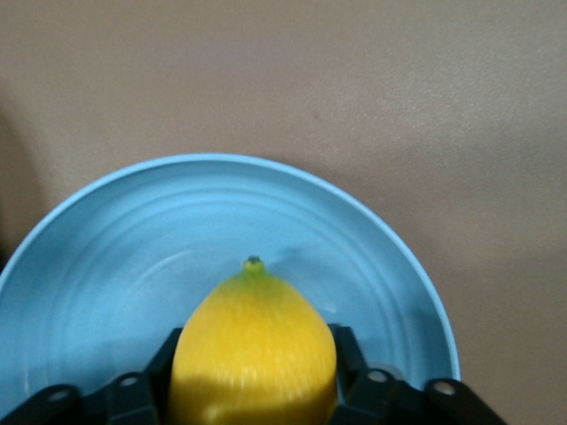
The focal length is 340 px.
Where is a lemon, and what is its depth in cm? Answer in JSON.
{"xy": [254, 360], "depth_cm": 10.1}
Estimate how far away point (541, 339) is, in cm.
15.8
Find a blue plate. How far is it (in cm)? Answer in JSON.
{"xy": [115, 269], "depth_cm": 15.6}
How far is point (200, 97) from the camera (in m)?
0.154
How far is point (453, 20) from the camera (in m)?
0.147
